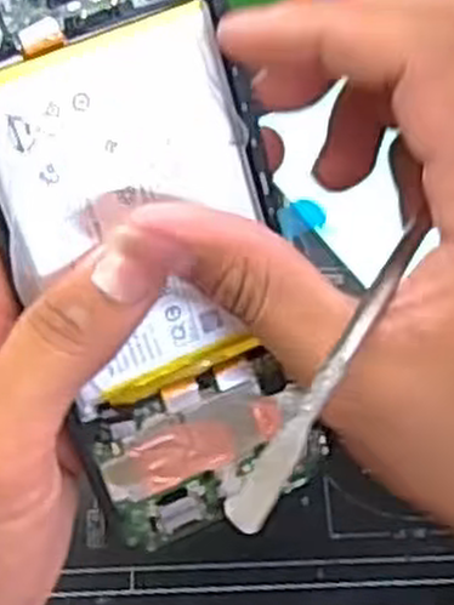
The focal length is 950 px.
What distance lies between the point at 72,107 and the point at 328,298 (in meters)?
0.076

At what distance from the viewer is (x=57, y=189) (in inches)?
9.13

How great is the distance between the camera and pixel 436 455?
218 millimetres

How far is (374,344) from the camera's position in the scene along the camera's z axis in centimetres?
21.6

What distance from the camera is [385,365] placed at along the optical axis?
214mm

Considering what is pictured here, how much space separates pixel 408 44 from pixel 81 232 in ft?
0.291

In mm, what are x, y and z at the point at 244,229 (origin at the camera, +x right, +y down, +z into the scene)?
(4, -17, 221)

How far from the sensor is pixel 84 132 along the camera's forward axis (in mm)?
230

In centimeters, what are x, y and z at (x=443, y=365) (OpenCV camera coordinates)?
(4.7, 1.4, 21.1)

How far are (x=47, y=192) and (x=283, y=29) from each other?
68mm

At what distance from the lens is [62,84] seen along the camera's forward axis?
225 millimetres

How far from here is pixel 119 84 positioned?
0.753 feet

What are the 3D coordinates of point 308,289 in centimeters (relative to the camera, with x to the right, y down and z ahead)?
(1.8, -0.3, 22.0)

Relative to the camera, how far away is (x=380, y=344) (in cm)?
21.6

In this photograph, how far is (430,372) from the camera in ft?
0.694

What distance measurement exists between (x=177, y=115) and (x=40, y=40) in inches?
1.51
